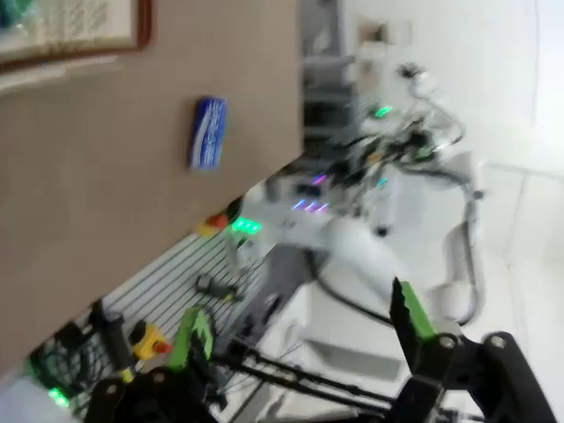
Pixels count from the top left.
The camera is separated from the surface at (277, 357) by 1.2 m.
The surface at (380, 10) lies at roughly 3.5 m from the camera.
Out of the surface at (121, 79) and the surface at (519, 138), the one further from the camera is the surface at (519, 138).
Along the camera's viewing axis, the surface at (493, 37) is 3.1 m out.
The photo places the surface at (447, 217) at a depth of 3.3 m.
